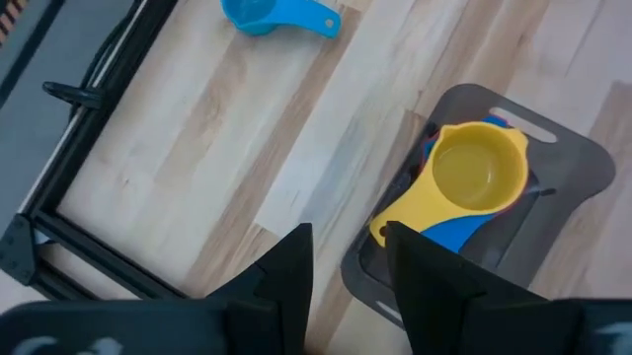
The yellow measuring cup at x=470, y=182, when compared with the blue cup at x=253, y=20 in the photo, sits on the right.
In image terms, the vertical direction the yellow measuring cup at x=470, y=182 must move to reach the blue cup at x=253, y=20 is up.
